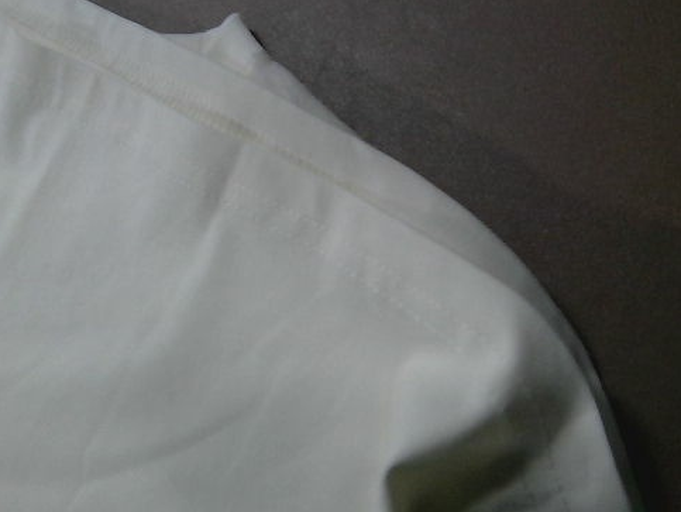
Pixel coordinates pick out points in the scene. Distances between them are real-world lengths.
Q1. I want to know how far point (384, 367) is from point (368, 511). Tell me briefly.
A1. 3 cm or so.

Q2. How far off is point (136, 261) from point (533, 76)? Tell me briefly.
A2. Straight line: 13 cm.

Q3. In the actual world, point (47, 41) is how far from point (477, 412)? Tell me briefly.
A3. Around 20 cm, point to point.

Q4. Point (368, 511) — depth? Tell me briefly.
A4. Roughly 16 cm.

